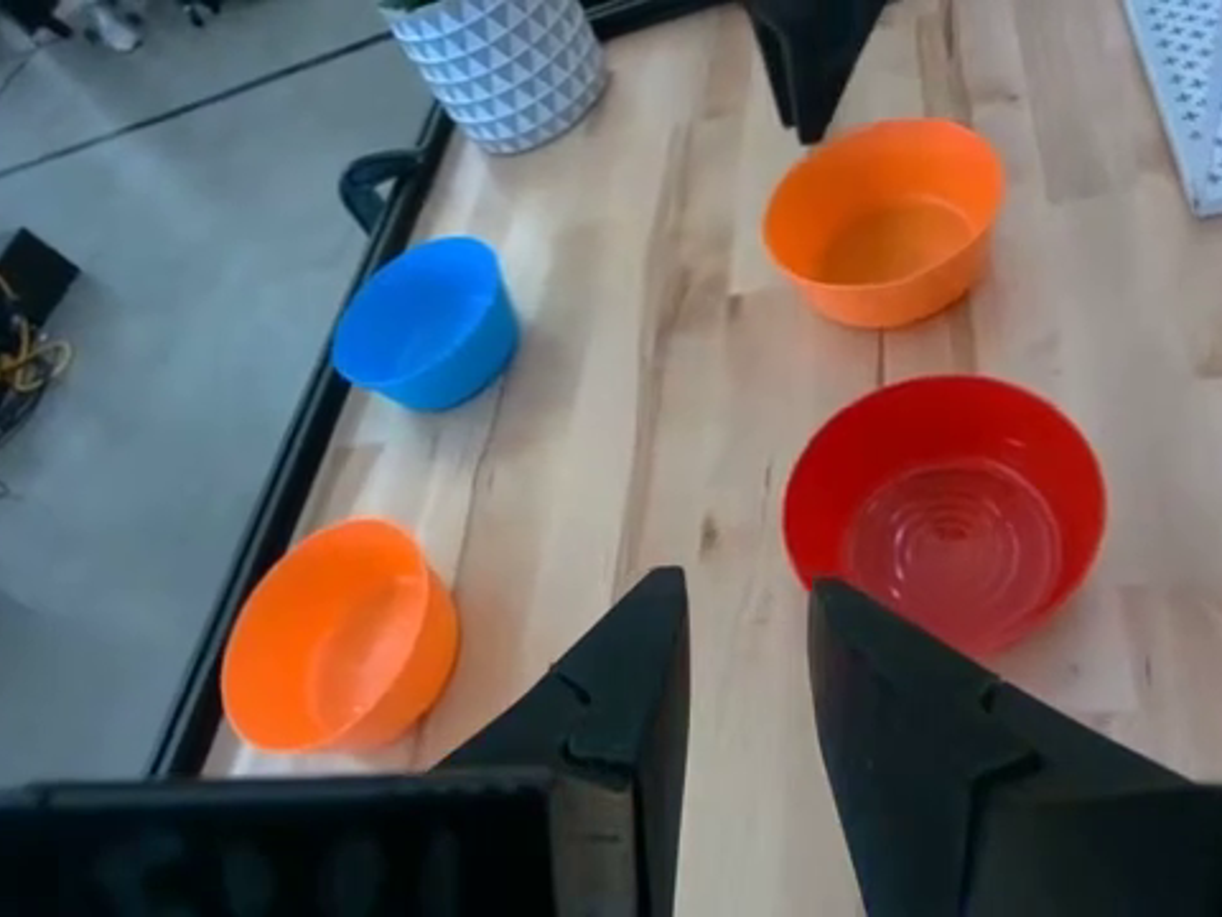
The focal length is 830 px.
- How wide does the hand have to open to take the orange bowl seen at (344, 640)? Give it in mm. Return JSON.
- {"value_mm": 117}
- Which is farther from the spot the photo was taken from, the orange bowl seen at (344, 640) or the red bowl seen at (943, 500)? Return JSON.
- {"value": "orange bowl"}
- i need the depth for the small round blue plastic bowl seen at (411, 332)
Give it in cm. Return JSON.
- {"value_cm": 55.2}
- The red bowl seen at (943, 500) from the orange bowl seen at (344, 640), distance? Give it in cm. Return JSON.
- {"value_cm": 31.5}
